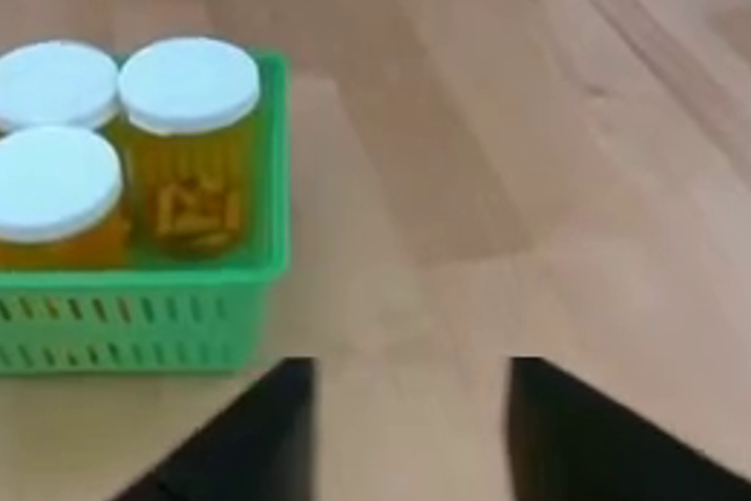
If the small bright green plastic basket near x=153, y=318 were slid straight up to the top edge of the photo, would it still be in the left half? yes
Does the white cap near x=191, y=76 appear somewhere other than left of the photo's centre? no
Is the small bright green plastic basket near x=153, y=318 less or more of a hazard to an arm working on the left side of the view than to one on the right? more
